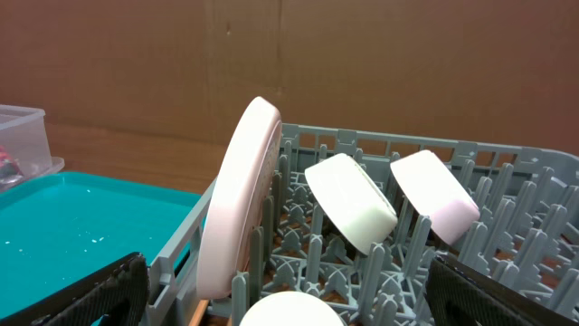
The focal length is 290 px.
The picture puts the plate at (240, 199) at a depth of 186 millimetres.
Measured from the fingertips, the cup at (289, 311) is 75 millimetres away.
The TCP must translate sideways to align with the plate at (240, 199), by 30 millimetres to the left.
